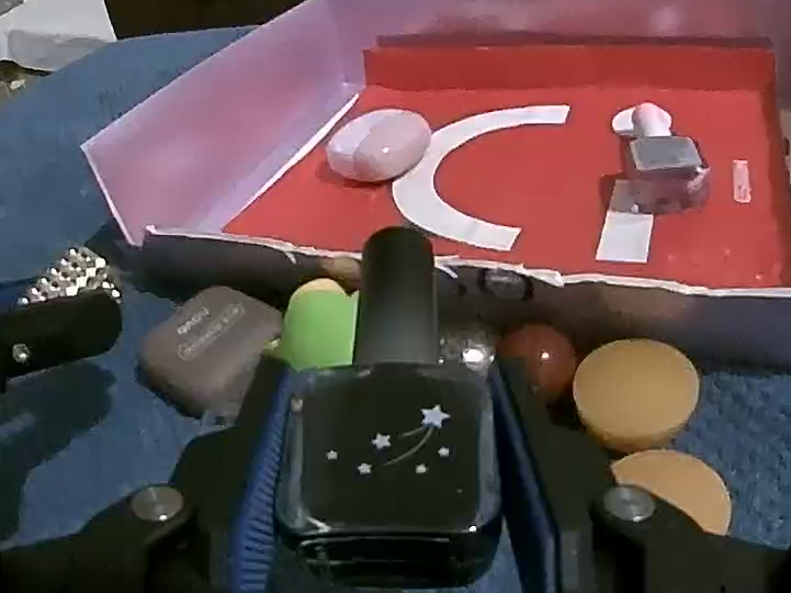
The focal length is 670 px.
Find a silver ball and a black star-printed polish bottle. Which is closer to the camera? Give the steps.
Silver ball: pixel (470, 344), depth: about 20.1 cm
Black star-printed polish bottle: pixel (390, 498), depth: about 9.2 cm
Compare the depths: 9.2 < 20.1
Answer: black star-printed polish bottle
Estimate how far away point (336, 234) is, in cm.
30.5
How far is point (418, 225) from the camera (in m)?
0.299
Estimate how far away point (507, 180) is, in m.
0.321
